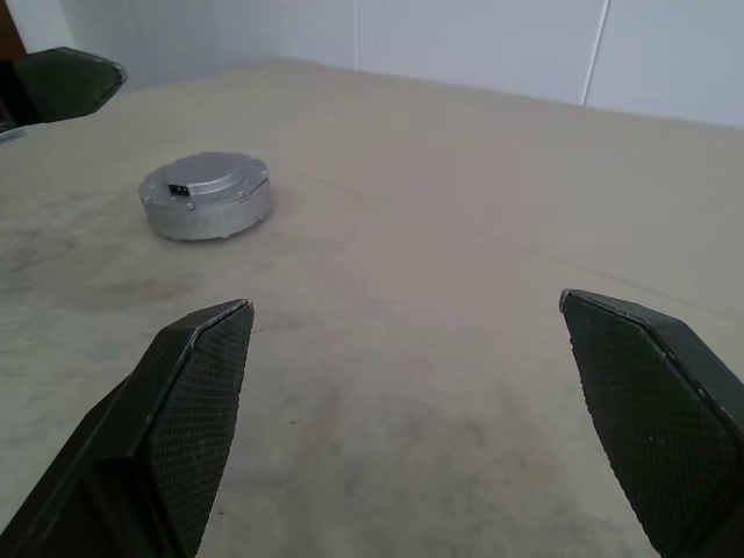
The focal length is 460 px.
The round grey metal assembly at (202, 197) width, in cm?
Approximately 9 centimetres.

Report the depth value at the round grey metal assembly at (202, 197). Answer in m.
Approximately 0.30 metres.

